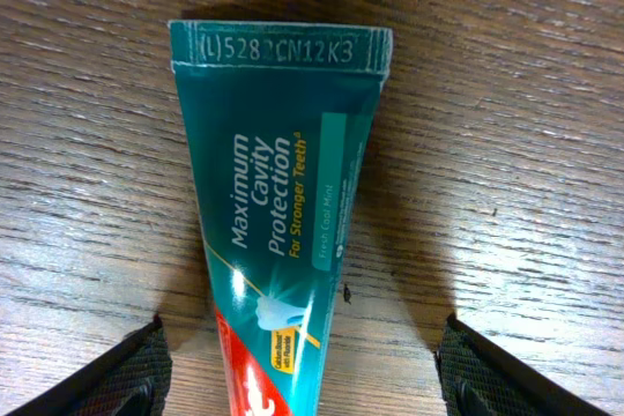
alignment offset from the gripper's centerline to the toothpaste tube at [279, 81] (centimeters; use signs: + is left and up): 0.3, 6.5
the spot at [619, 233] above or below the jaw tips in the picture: above
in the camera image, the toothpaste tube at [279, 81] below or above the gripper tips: above
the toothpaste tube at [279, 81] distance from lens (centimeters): 5.6
